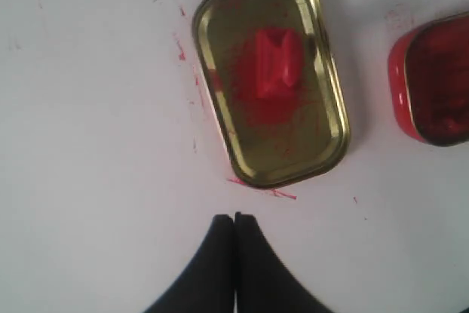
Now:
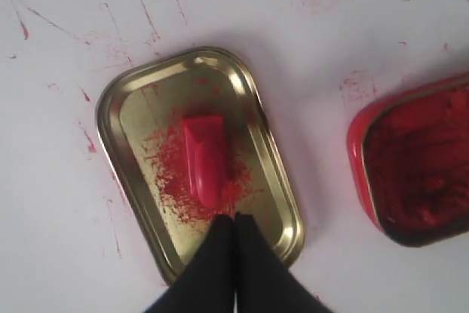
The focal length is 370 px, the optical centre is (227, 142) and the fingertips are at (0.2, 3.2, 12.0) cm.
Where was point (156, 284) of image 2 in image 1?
[223, 181]
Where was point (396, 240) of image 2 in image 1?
[429, 141]
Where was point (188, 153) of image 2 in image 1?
[261, 61]
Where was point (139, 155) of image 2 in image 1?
[219, 65]
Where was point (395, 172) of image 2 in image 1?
[427, 87]
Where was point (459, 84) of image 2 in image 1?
out of view
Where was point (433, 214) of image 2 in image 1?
[457, 124]
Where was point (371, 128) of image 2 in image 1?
[413, 44]
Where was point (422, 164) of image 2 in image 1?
[448, 84]
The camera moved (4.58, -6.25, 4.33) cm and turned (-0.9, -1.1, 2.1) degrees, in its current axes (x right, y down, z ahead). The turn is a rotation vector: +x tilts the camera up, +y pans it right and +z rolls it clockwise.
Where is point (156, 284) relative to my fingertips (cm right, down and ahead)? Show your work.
Same point in image 1: (223, 181)
Lens distortion: small
Without the rotation = (223, 181) rotated by (0.9, 1.1, -2.1) degrees = (231, 175)
Shift in y = 175 - 284 = -109 px
Pixels from centre = 175 - 142 = 33 px
Depth = (focal length * move down - pixels from centre * move ahead) / shift = (370 * (-6.25) - 33 * 4.33) / (-109) = (-2312.5 - 142.89) / (-109) = -2455.39 / (-109) = 22.5 cm
Right of the camera = (x - centre x) * depth / focal length = (156 - 227) * 22.5 / 370 = -4.3 cm
Down from the camera = (y - centre y) * depth / focal length = (284 - 142) * 22.5 / 370 = 8.6 cm
From the fingertips = (right, down, depth) - fingertips = (-4.3, 8.6, 22.5) - (0.2, 3.2, 12.0) = (-4.5, 5.4, 10.5) cm
If I closed now, would that point be between the fingertips? no
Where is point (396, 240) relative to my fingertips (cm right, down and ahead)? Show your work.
Same point in image 1: (429, 141)
Lens distortion: small
Without the rotation = (429, 141) rotated by (0.9, 1.1, -2.1) degrees = (438, 128)
Shift in y = 128 - 240 = -112 px
Pixels from centre = 128 - 142 = -14 px
Depth = (focal length * move down - pixels from centre * move ahead) / shift = (370 * (-6.25) - (-14) * 4.33) / (-112) = (-2312.5 - (-60.62)) / (-112) = -2251.88 / (-112) = 20.1 cm
Right of the camera = (x - centre x) * depth / focal length = (396 - 227) * 20.1 / 370 = 9.2 cm
Down from the camera = (y - centre y) * depth / focal length = (240 - 142) * 20.1 / 370 = 5.3 cm
From the fingertips = (right, down, depth) - fingertips = (9.2, 5.3, 20.1) - (0.2, 3.2, 12.0) = (9.0, 2.1, 8.1) cm
If I closed now, would that point be between the fingertips? no
